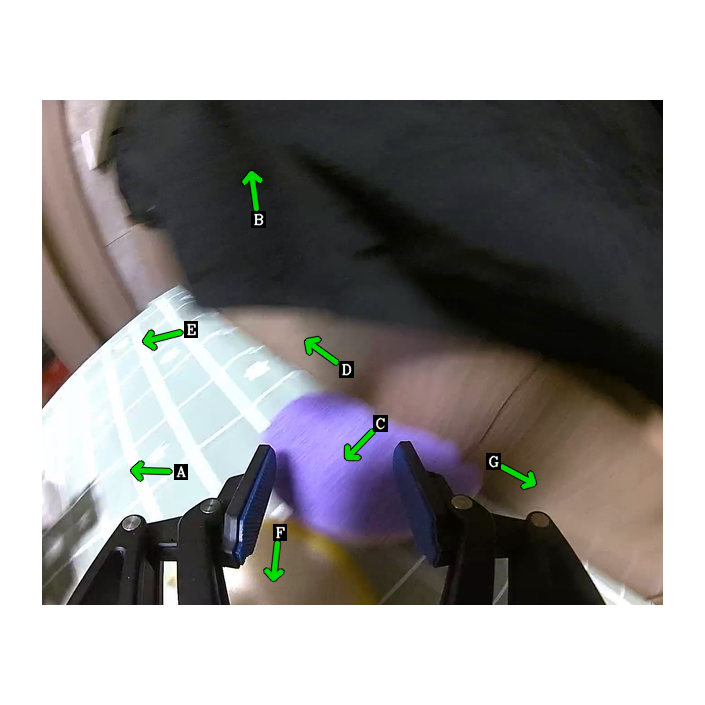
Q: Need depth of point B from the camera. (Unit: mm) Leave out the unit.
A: 63
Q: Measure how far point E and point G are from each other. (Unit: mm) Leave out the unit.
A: 360
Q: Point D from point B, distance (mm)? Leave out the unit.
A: 113
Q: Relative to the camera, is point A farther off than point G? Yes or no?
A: Yes
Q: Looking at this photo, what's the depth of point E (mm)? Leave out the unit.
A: 253
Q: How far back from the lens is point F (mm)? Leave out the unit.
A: 92
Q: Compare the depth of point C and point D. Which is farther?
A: point D
